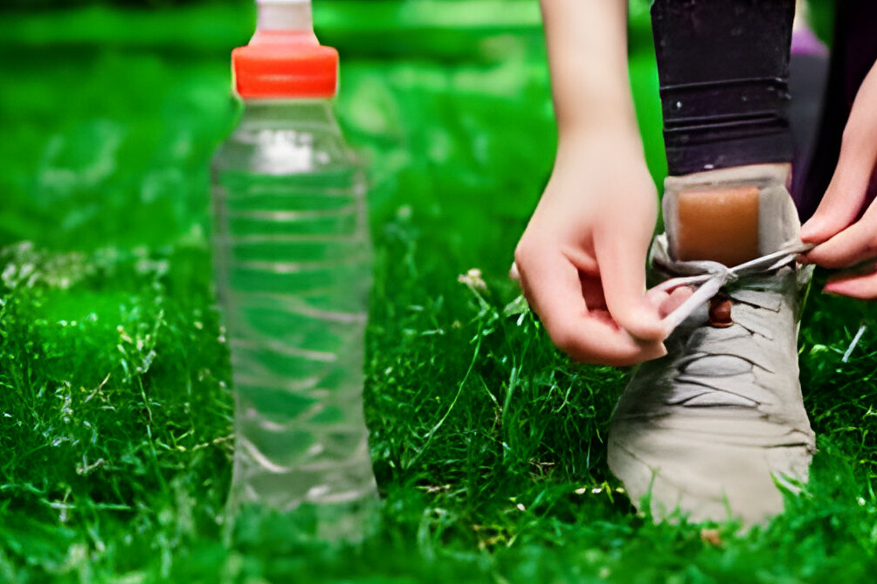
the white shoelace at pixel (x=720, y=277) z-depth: 85.3 cm
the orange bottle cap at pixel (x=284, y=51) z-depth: 73.4 cm
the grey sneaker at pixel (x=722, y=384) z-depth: 84.3 cm
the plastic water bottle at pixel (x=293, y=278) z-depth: 77.3 cm
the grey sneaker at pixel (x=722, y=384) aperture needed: 7.9 cm
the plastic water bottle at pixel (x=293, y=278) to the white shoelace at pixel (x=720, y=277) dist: 20.8 cm
